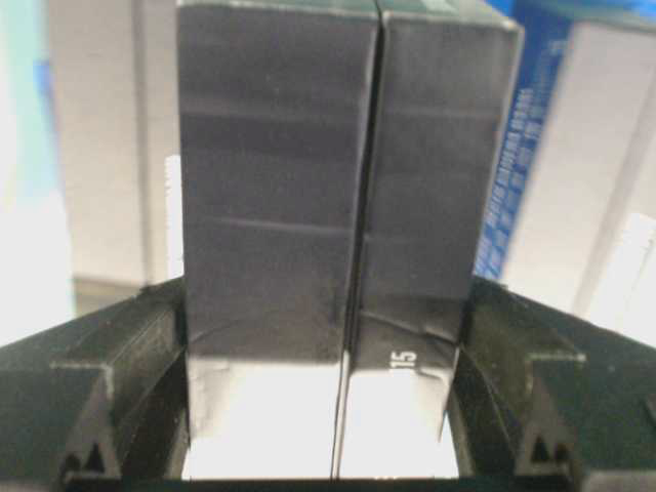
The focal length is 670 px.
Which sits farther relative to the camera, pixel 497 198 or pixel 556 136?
pixel 497 198

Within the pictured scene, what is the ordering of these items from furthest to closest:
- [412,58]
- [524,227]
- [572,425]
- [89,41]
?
[524,227] → [89,41] → [412,58] → [572,425]

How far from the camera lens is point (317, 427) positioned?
13.5cm

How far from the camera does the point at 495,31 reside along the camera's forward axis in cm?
9.8

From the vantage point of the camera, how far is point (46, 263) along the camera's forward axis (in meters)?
0.32

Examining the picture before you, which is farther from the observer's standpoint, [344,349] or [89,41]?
[89,41]

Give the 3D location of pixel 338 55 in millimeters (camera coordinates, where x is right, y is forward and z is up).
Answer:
(2, 99, 30)

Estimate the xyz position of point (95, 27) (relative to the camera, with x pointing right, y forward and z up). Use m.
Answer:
(-0.070, 0.205, 0.070)

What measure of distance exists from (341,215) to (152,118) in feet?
0.42

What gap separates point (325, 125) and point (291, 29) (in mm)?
15

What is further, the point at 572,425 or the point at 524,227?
the point at 524,227

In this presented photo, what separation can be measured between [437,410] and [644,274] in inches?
5.54

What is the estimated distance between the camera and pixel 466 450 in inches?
4.84

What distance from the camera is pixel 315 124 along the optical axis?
0.10 m

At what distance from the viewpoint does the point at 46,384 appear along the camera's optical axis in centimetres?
8.7

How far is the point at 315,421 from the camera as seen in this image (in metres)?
0.13

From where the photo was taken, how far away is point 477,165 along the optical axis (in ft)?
0.36

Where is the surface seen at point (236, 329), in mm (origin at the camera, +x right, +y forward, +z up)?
(-16, 123, -14)

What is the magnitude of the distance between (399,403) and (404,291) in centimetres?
2.7

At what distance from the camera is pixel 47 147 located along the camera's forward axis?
0.29 metres

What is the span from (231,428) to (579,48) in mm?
155

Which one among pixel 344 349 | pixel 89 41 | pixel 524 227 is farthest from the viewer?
pixel 524 227

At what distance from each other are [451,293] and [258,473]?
0.189ft
